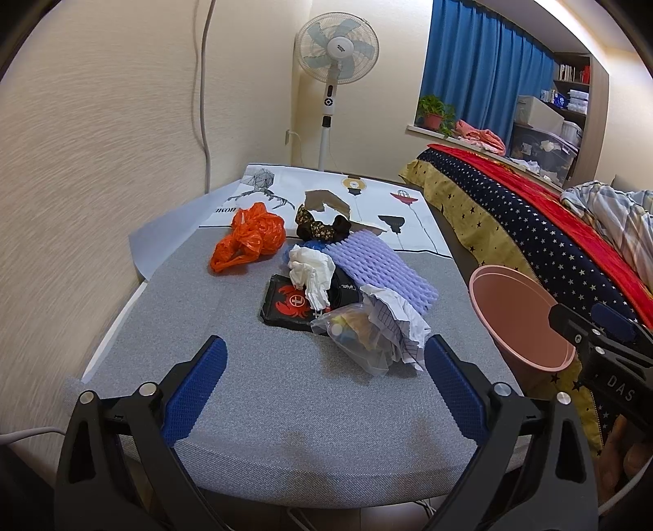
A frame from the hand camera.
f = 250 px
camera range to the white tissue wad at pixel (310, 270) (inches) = 10.3
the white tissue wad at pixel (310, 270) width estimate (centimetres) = 4.9
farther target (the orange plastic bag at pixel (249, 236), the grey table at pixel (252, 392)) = orange plastic bag
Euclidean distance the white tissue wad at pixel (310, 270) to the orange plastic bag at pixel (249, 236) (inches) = 3.8
